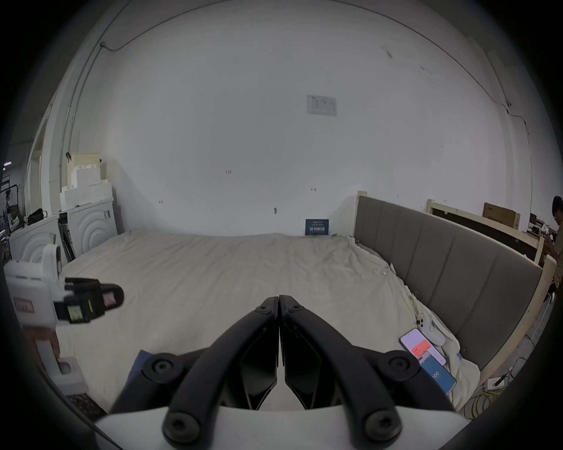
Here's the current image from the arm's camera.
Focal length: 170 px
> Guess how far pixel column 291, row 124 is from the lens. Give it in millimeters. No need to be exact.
1038 mm.
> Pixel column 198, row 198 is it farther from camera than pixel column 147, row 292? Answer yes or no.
Yes.
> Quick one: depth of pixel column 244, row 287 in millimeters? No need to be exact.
597 mm.
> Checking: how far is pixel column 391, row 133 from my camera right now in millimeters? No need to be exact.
1024 mm.
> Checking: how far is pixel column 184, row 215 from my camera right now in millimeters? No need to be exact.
1204 mm.
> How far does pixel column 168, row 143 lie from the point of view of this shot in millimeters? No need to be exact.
1045 mm.
